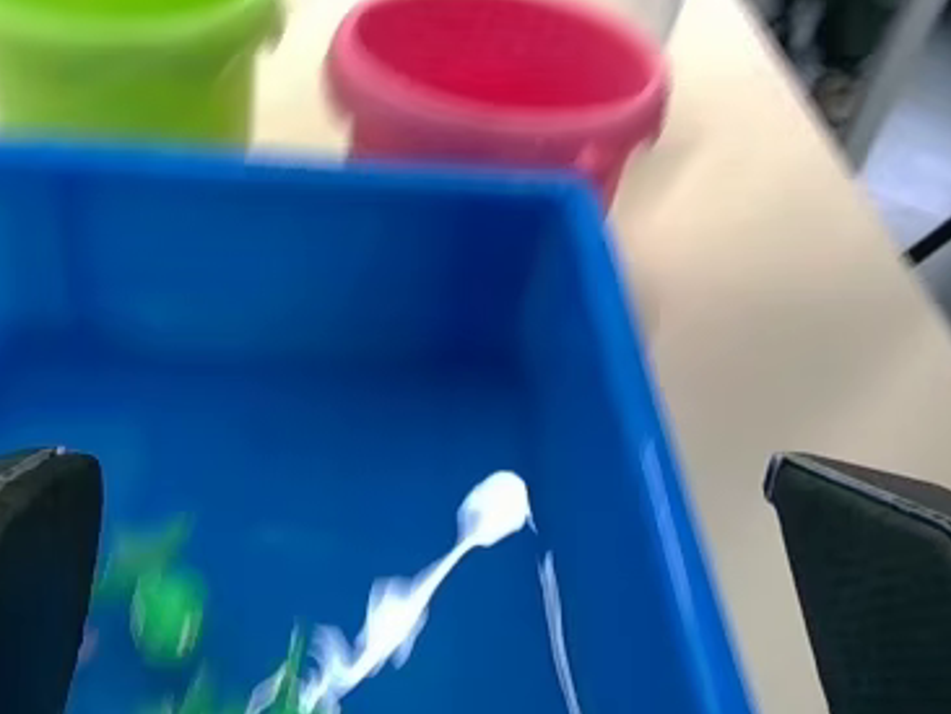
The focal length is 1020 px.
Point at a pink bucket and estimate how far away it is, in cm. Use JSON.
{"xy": [580, 66], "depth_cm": 36.0}
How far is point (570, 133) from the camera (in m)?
0.29
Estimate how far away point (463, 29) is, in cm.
36.1
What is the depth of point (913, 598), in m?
0.07
